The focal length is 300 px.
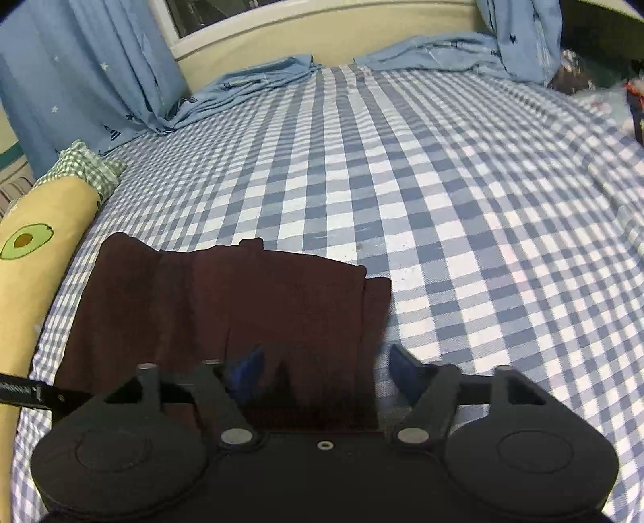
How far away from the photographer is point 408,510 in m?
0.04

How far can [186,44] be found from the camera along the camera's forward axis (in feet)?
2.53

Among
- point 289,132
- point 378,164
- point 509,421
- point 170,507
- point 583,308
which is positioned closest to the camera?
point 170,507

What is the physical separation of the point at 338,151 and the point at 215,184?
0.740 ft

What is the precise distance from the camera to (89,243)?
20.61 inches

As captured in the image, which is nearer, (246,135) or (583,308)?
(583,308)

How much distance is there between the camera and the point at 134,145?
36.18 inches

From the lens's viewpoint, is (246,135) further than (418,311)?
Yes

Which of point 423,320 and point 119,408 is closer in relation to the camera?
point 119,408

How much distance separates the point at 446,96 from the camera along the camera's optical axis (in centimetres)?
55.7

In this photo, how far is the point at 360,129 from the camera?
0.51 m

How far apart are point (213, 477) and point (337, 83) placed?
0.93 m

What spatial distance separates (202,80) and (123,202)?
64.3 cm

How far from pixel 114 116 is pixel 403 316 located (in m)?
1.32

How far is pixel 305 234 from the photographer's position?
36.1 centimetres

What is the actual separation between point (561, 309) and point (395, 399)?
7.48 inches

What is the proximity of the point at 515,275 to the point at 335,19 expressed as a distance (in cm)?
105.1

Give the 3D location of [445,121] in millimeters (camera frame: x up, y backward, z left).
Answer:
(292, -479, -224)

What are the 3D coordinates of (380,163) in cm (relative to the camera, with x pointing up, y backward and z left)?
(17.1, -42.5, -8.2)

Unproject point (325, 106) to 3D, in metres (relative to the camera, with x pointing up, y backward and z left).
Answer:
(0.400, -0.627, 0.001)

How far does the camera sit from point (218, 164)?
558 mm

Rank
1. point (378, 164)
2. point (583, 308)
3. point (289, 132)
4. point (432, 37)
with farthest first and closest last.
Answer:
point (432, 37)
point (289, 132)
point (378, 164)
point (583, 308)

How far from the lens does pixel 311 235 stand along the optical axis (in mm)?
357
